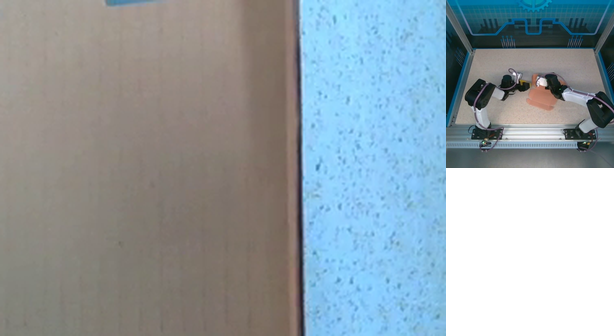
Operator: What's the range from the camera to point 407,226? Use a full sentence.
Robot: The distance from the camera to point 407,226 is 37.0 centimetres.
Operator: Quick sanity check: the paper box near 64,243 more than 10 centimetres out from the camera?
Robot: Yes.
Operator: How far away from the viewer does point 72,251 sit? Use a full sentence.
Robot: Point 72,251 has a depth from the camera of 13.7 centimetres.
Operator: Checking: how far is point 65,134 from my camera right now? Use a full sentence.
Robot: Point 65,134 lies at roughly 13.9 centimetres from the camera.
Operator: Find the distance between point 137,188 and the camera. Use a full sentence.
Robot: The distance between the camera and point 137,188 comes out to 13.3 centimetres.
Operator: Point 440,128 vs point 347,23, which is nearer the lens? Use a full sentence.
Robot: Checking point 440,128 against point 347,23, the one with less depth is point 347,23.
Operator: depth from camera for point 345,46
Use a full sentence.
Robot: In camera coordinates, point 345,46 has a depth of 31.2 centimetres.
